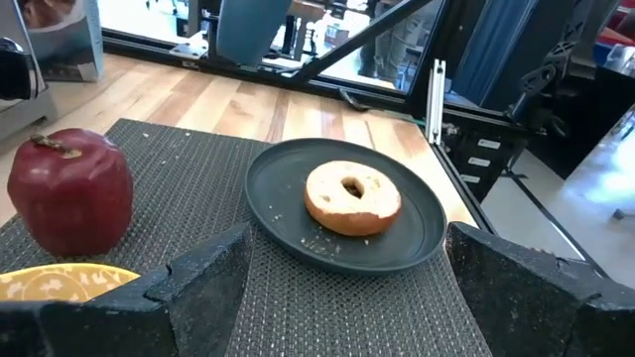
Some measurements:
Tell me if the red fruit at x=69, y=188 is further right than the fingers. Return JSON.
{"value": false}
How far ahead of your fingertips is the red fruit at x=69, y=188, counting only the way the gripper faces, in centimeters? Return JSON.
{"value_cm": 7.1}
